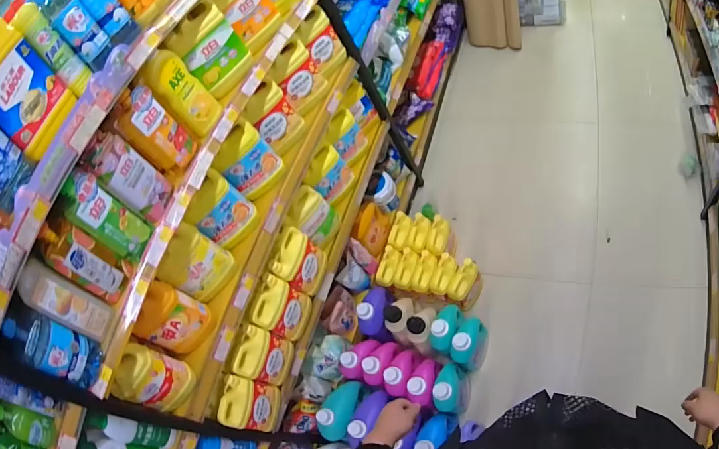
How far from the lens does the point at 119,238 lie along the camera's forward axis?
689 mm

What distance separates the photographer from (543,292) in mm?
1360

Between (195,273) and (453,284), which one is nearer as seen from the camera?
(195,273)

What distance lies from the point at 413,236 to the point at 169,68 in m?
1.047

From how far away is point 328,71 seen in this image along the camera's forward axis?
1.176m

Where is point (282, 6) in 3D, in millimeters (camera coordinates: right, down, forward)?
(-216, -564, 956)

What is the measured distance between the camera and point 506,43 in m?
1.969

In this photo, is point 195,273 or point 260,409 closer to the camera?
point 195,273

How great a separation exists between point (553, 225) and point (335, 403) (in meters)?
1.015

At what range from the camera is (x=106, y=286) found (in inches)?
26.67

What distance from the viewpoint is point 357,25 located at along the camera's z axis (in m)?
1.251

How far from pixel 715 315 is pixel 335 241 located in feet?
4.166

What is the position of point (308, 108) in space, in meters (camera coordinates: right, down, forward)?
(-0.148, -0.323, 1.122)

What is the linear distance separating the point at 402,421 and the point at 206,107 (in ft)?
2.380

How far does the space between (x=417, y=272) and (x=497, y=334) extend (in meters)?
0.367

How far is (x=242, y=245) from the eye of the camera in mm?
986

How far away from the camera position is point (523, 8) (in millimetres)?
1911

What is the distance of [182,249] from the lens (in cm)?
85.0

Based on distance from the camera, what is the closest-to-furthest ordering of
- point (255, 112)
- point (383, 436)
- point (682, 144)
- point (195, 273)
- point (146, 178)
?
point (383, 436) → point (146, 178) → point (195, 273) → point (255, 112) → point (682, 144)

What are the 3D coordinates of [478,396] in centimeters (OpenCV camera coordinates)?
(39.2, 61.7, 130.6)

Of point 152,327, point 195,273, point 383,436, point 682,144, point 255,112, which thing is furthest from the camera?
point 682,144

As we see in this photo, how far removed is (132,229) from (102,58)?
12.68 inches
